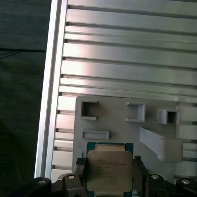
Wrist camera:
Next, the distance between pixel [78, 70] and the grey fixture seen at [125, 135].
17.5 cm

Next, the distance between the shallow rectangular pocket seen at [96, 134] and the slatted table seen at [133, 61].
18.0 cm

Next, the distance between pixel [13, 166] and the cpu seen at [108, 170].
129.7 cm

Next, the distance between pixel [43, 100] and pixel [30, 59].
102.5 cm

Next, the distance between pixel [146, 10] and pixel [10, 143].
124.8 cm

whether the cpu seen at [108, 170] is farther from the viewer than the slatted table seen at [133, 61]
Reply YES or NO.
NO

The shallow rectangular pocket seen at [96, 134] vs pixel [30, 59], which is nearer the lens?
the shallow rectangular pocket seen at [96, 134]

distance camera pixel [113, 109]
35.1 cm

